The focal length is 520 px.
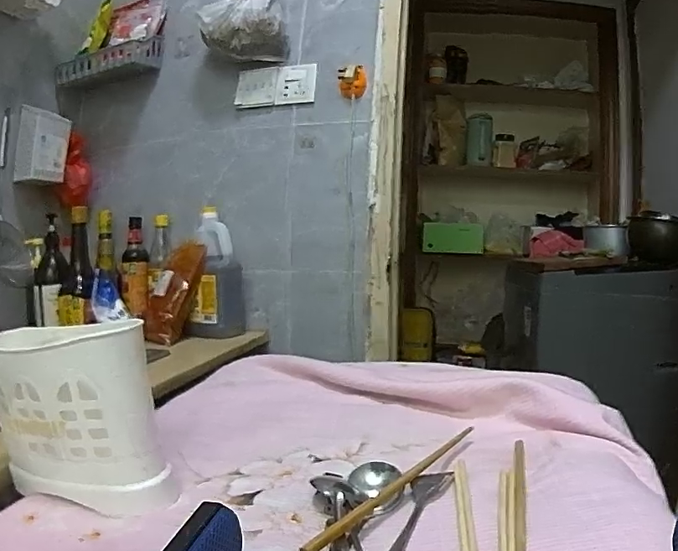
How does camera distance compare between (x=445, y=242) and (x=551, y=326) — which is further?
(x=445, y=242)

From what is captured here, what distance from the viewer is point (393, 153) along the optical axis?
1.009 m

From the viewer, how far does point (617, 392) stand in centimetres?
123.2

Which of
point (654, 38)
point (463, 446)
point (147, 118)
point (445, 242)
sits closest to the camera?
point (463, 446)

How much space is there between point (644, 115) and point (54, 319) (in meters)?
2.047

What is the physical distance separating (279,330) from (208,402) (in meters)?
0.489

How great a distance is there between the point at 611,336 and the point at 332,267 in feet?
2.551

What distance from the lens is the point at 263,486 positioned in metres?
0.361

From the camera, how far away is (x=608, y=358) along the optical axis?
123.1 cm

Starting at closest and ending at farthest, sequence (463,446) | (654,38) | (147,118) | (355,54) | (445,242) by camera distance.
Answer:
(463,446), (355,54), (147,118), (654,38), (445,242)

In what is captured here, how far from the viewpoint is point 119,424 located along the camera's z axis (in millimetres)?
323

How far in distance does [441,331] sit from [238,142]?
1.396 metres

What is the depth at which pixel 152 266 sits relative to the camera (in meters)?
1.070

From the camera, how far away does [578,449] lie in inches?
15.11

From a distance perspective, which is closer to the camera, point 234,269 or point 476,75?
point 234,269

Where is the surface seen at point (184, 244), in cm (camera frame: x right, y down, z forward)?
(-31.5, -6.9, 102.0)

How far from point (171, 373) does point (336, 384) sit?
0.277 meters

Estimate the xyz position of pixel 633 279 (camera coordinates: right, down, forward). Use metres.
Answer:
(0.772, -0.008, 1.213)

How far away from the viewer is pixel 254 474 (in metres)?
0.385

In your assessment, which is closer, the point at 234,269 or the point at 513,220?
the point at 234,269

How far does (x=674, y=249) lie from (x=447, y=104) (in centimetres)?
129.8

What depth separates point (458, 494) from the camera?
33.0 cm

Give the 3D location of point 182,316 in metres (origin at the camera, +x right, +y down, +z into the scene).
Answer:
(-0.300, 0.069, 0.950)
